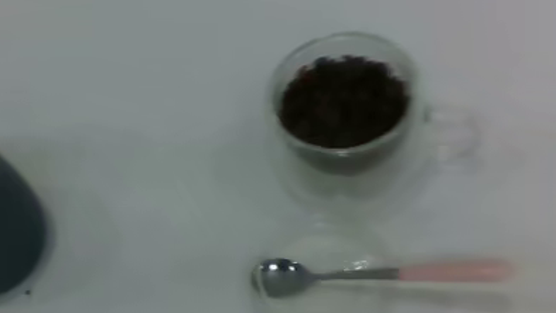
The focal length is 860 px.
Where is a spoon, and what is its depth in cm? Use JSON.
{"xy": [283, 276], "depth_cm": 52.9}
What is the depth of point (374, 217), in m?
0.534
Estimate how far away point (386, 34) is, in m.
0.597
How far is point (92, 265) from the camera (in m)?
0.566
